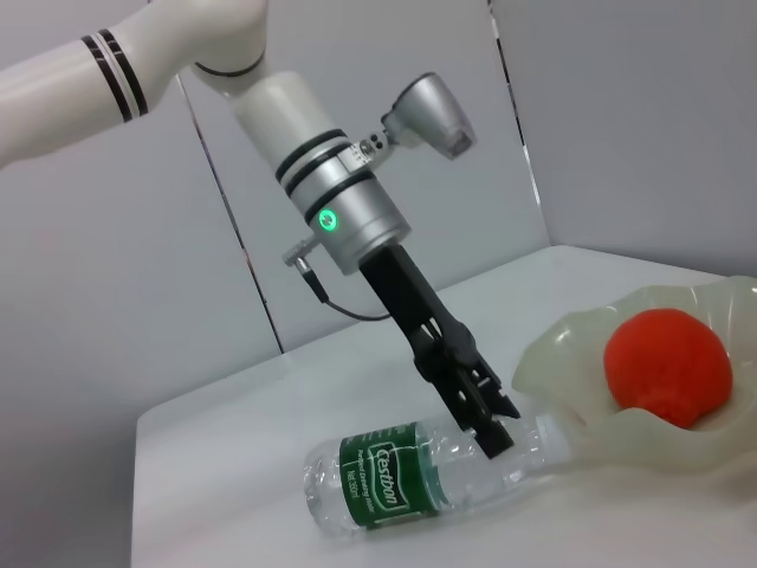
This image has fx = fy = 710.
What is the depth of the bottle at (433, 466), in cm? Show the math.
Real size ≈ 18.1 cm
Edges: (305, 495), (565, 438)
Size in the image = √((565 − 305)² + (495 − 438)²) = 266 px
Depth = focal length × real size ÷ size in the image = 710 × 18.1 ÷ 266 = 48.3 cm
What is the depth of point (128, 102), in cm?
45.4
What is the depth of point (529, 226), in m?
1.01
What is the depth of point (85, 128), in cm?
45.2
